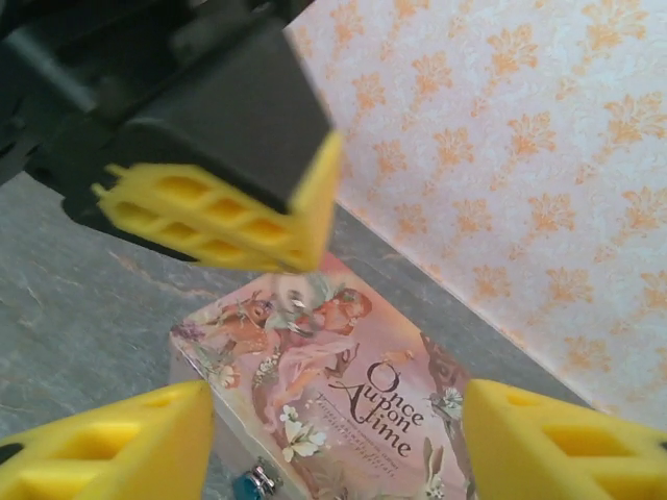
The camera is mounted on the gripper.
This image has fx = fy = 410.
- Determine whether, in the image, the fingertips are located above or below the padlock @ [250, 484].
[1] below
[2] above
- [2] above
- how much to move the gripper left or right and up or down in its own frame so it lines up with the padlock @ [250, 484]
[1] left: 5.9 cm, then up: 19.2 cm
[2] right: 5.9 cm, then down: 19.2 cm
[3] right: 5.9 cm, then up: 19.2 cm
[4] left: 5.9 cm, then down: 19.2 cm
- [4] left: 5.9 cm, then down: 19.2 cm
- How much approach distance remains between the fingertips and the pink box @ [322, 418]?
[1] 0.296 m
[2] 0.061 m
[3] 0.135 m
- [3] 0.135 m
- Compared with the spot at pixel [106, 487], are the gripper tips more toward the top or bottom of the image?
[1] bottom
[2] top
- [2] top
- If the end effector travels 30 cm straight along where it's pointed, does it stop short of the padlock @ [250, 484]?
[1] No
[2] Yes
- [1] No
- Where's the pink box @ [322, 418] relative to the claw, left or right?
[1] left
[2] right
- [1] left
